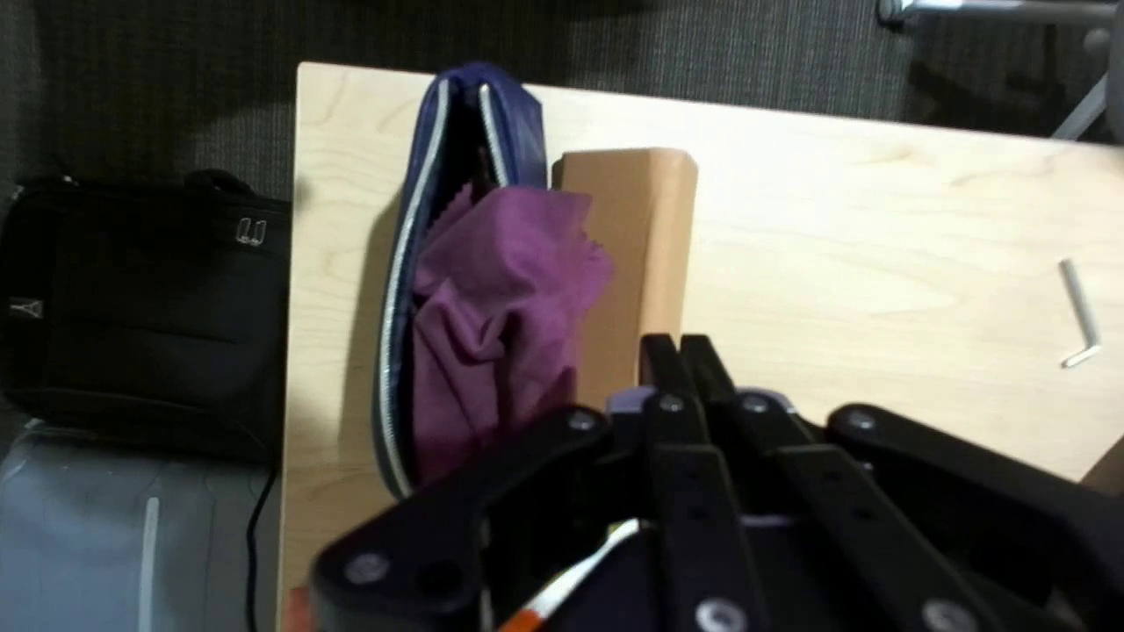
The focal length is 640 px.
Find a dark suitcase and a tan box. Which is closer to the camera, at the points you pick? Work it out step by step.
Dark suitcase: at (146, 269), depth: about 83.2 cm
Tan box: at (637, 181), depth: about 28.3 cm
Depths: 28.3 < 83.2
Answer: tan box
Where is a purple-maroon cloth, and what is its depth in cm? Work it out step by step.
Location: (513, 273)
Opposite edges: (412, 334), (576, 337)
Size in pixels = sqrt((576 - 412)^2 + (337 - 334)^2) = 164 px
Physical size: about 5.4 cm
Distance = focal length * physical size / size in pixels = 640 * 5.4 / 164 = 21.1 cm
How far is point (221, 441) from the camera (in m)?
0.845
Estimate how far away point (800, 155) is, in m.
0.343
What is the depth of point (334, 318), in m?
0.334
